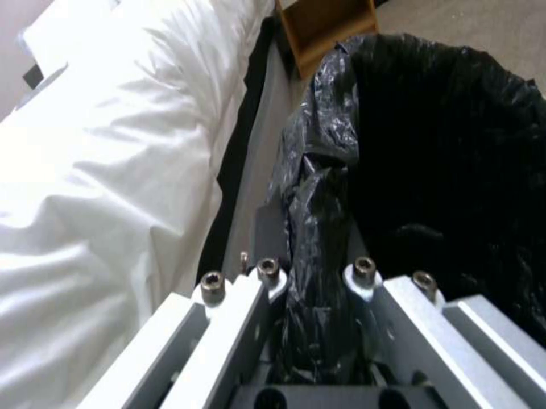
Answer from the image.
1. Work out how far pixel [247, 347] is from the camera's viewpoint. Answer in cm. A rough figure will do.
Around 8 cm
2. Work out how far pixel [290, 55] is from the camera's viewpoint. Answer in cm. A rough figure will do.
Around 148 cm
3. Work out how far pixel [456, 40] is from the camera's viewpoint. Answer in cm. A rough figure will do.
Around 100 cm
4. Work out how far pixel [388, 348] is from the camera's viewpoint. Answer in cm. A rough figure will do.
Around 8 cm
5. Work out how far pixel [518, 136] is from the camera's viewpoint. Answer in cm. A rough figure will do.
Around 16 cm
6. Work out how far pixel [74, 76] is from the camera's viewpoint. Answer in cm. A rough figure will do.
Around 38 cm
